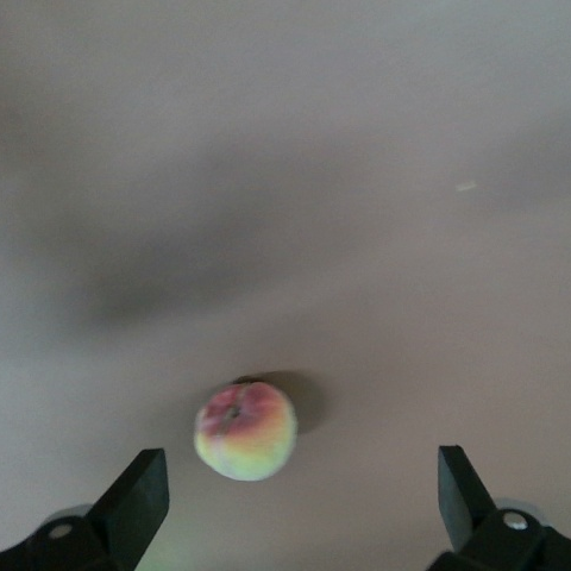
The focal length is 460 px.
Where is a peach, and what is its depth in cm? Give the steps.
Pixel: (245, 431)
Edge pixels: (195, 423), (296, 437)
Apparent size = sqrt((296 - 195)^2 + (437 - 423)^2) = 102 px
True size: about 8.0 cm
Distance from the camera = focal length * true size / apparent size = 460 * 8.0 / 102 = 36.1 cm
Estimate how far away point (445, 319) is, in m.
0.353
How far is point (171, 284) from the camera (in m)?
0.356
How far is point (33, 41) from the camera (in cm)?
28.6
